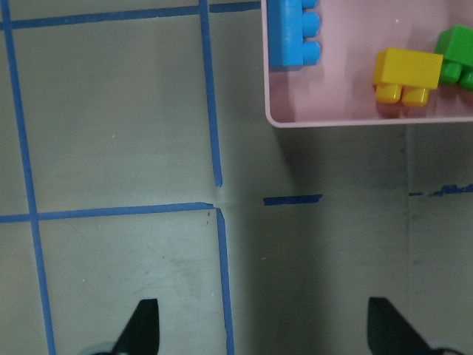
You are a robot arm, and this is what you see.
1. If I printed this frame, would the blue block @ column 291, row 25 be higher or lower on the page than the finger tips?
higher
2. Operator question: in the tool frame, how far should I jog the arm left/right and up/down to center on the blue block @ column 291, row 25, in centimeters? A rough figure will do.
right by 4 cm, up by 20 cm
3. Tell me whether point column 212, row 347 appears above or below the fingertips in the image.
below
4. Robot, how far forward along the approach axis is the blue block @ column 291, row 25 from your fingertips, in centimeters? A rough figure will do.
25 cm
